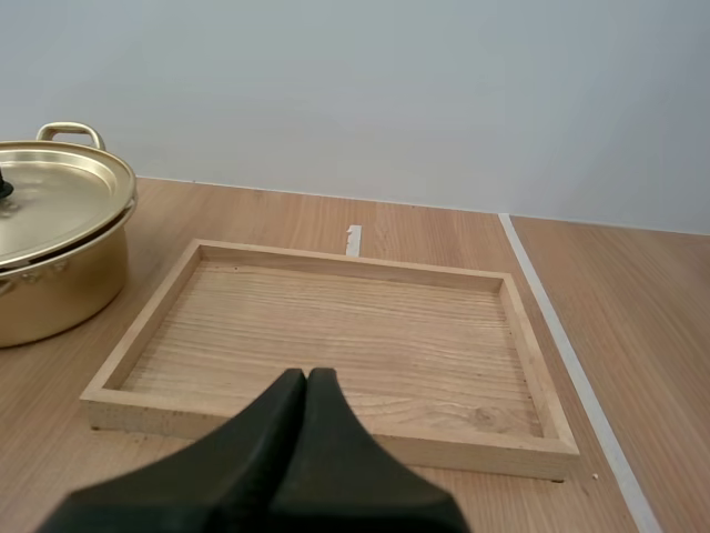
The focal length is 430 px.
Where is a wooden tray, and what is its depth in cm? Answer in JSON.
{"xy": [433, 349], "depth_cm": 29.5}
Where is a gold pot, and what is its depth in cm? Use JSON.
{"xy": [68, 204], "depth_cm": 28.2}
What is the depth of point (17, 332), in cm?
26.3
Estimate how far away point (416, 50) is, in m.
0.396
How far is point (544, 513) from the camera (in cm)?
21.8
